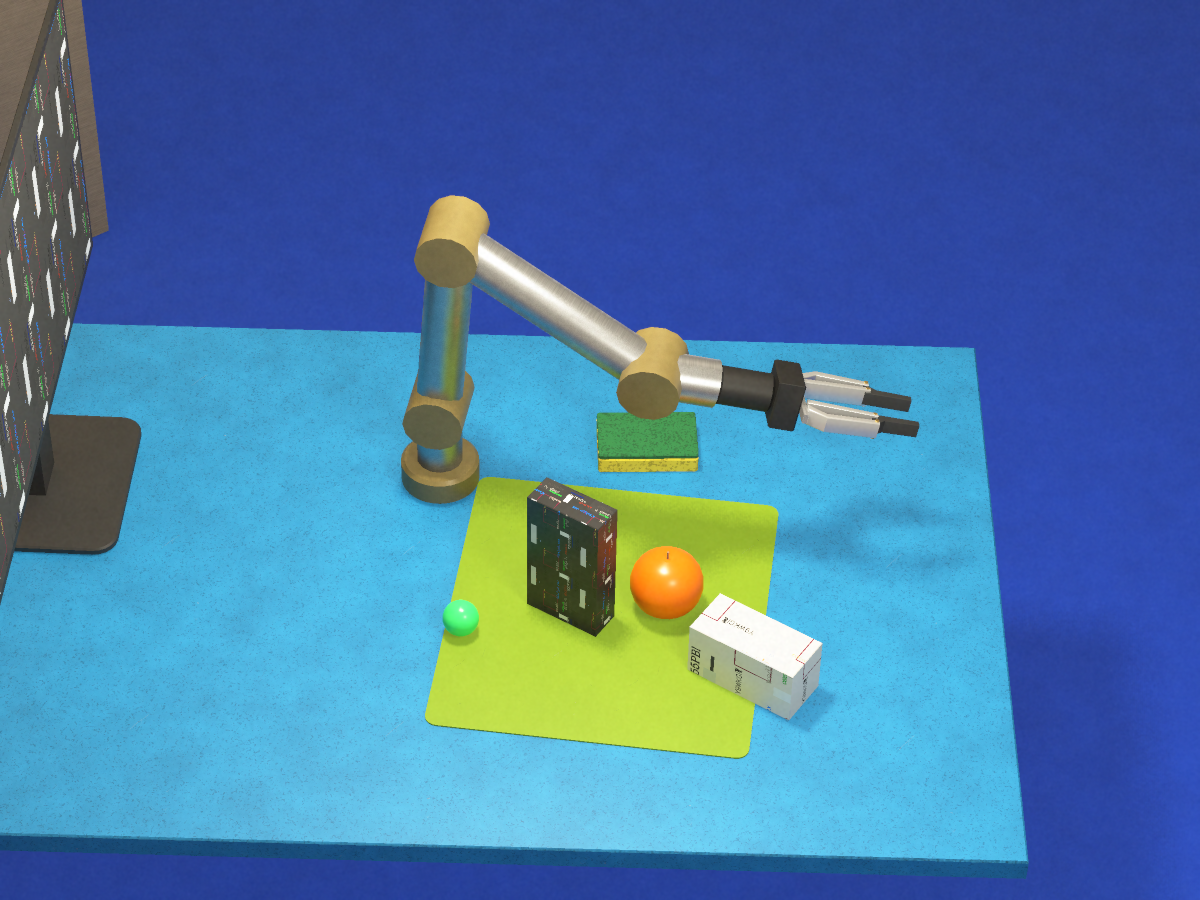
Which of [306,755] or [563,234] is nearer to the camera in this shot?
[306,755]

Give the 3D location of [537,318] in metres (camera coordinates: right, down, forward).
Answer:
(-0.066, -0.140, 3.246)

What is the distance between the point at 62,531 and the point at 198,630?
21.6 centimetres

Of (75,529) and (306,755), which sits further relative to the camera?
(75,529)

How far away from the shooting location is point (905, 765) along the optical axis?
3.20 metres

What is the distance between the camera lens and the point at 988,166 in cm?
499.3

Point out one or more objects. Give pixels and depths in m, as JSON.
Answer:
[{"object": "sponge", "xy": [647, 443], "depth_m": 3.513}]

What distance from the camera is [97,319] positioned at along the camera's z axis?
467.7 cm

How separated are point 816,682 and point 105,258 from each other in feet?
6.24

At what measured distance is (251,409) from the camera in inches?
141.08

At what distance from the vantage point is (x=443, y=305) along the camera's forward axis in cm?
328.6

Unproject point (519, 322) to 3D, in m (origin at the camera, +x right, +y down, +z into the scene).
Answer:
(-0.124, -0.196, 4.689)

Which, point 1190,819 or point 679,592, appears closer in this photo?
point 679,592

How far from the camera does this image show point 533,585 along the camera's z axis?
3.33 metres

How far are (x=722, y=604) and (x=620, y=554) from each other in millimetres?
190

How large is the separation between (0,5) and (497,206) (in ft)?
2.88

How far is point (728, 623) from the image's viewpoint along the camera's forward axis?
3.25 m

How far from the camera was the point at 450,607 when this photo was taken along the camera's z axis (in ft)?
10.83
